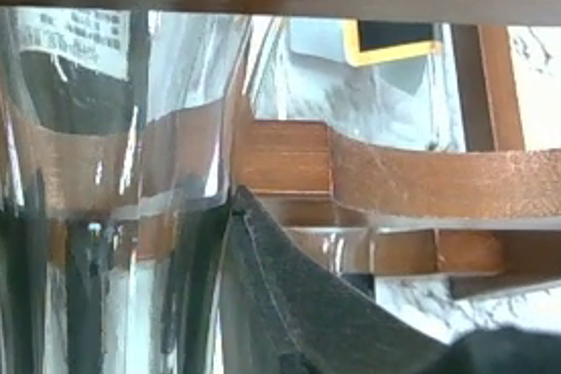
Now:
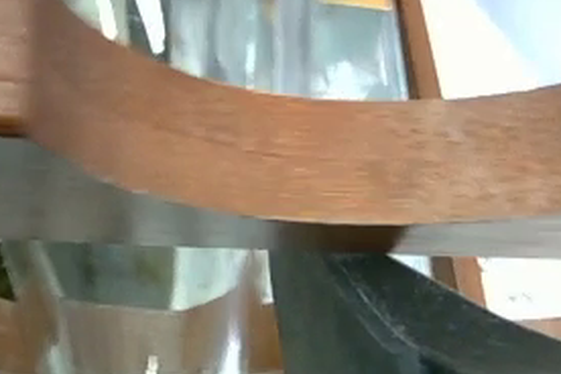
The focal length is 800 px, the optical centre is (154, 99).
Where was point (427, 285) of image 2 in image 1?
on the gripper
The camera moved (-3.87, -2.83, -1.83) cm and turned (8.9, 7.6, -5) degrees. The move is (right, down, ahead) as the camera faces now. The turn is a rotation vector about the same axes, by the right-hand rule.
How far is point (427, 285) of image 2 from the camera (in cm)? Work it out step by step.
Match in image 1: it moves with the camera, so can't triangulate
Depth ≈ 9.4 cm
